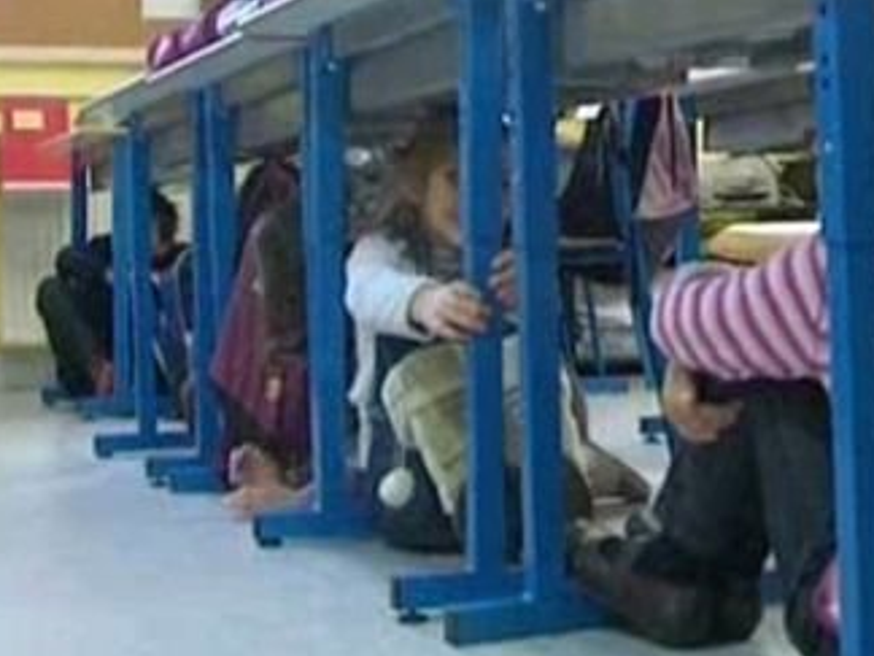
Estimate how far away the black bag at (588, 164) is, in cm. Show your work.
Edges: (602, 105), (601, 239)
Real span ≈ 31.6 cm
Span in the image = √((602 − 601)² + (239 − 105)²) = 134 px
Focal length ≈ 1830 px
Distance = focal length × real span ÷ span in the image = 1830 × 31.6 ÷ 134 = 431.6 cm
